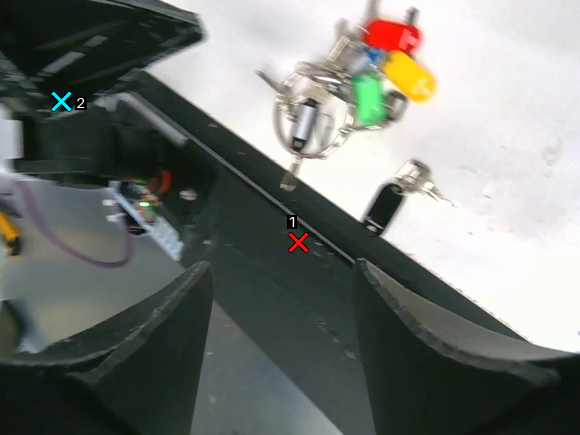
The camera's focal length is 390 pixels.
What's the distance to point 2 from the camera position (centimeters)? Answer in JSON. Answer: {"estimate_cm": 18.9}
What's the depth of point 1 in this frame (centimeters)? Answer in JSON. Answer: {"estimate_cm": 36.9}
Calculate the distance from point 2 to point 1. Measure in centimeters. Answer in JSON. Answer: {"estimate_cm": 23.1}
